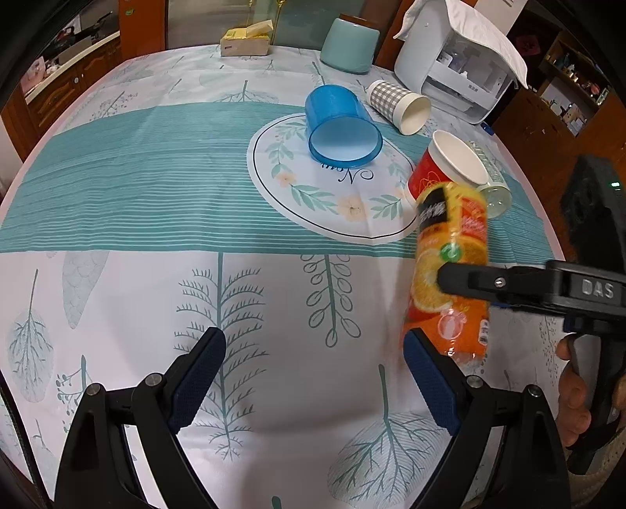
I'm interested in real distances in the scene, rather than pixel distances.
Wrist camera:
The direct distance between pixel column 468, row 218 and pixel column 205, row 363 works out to 17.3 cm.
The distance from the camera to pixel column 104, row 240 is 14.4 cm.
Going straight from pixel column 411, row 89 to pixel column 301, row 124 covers 36.0 cm.
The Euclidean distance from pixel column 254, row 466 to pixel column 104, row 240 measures 20.4 cm.
